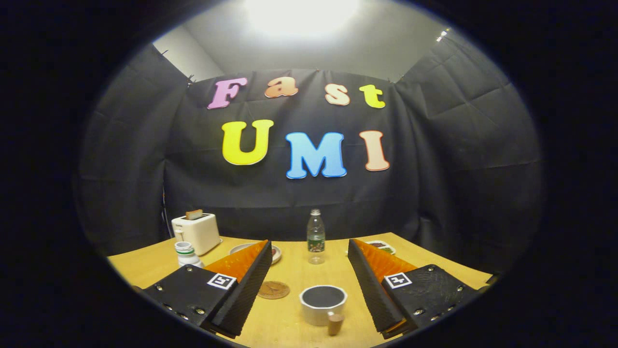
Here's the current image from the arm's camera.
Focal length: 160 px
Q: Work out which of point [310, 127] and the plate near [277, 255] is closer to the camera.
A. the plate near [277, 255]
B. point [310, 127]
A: A. the plate near [277, 255]
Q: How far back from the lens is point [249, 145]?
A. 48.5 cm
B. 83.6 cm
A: B. 83.6 cm
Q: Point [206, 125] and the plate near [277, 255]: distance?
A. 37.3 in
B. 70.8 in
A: A. 37.3 in
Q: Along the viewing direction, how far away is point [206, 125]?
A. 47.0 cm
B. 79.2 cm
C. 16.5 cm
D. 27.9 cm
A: B. 79.2 cm
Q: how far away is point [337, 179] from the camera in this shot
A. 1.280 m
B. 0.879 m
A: B. 0.879 m
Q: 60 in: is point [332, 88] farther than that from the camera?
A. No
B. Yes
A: A. No
